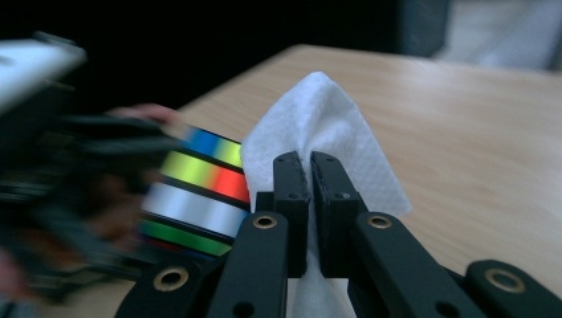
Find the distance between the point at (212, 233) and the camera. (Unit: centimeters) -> 12.6cm
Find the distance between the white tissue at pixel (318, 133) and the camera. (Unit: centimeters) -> 12.5cm
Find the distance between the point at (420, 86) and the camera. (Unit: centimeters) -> 41.5cm
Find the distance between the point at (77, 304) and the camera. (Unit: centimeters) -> 25.7cm
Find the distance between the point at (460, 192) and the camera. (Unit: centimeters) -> 26.0cm
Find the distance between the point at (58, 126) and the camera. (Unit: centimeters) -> 14.3cm
